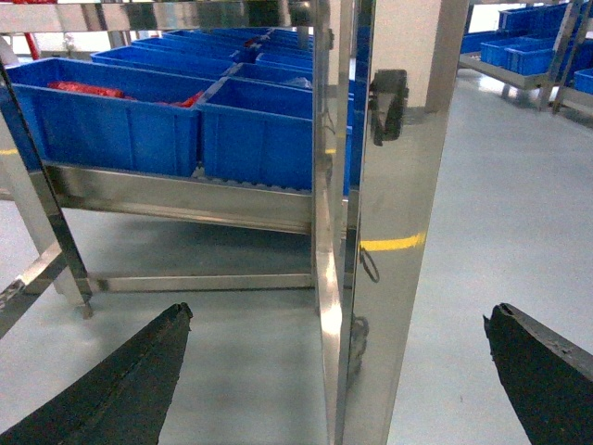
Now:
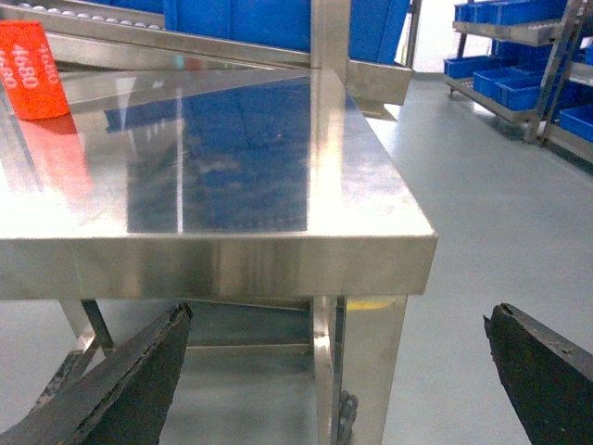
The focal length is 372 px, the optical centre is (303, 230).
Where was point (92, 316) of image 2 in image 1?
[60, 234]
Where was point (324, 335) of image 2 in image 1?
[327, 254]
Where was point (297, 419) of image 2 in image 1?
[296, 351]
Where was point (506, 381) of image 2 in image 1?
on the gripper
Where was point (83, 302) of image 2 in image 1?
[49, 211]
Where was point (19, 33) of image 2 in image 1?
out of view
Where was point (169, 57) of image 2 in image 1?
out of view
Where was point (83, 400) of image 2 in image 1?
on the gripper
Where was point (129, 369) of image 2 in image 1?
on the gripper
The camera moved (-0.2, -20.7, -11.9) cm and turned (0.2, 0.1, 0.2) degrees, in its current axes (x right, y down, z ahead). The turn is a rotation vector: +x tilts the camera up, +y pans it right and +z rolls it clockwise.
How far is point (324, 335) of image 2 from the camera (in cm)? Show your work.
Same point in image 1: (327, 254)
Lens distortion: small
With the camera's turn undone = (327, 254) rotated by (-0.2, -0.1, -0.2) degrees = (326, 255)
Disparity in y = 255 - 335 = -80 px
Pixels from centre = 255 - 230 = 25 px
Depth = (focal length * move down - pixels from centre * move ahead) / disparity = (372 * (-20.7) - 25 * (-11.9)) / (-80) = (-7700.4 - (-297.5)) / (-80) = -7402.9 / (-80) = 92.5 cm
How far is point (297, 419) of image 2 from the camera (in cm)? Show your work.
Same point in image 1: (296, 351)
Lens distortion: small
With the camera's turn undone = (296, 351) rotated by (-0.2, -0.1, -0.2) degrees = (296, 352)
Disparity in y = 352 - 419 = -67 px
Pixels from centre = 352 - 230 = 122 px
Depth = (focal length * move down - pixels from centre * move ahead) / disparity = (372 * (-20.7) - 122 * (-11.9)) / (-67) = (-7700.4 - (-1451.8)) / (-67) = -6248.6 / (-67) = 93.3 cm
